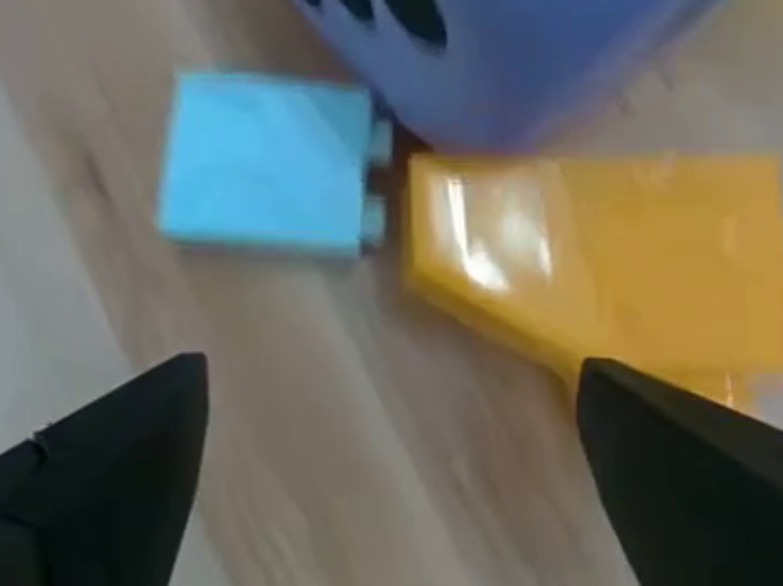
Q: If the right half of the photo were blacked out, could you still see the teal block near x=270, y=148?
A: Yes
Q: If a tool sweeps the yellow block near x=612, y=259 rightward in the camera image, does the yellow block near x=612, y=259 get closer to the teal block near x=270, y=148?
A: No
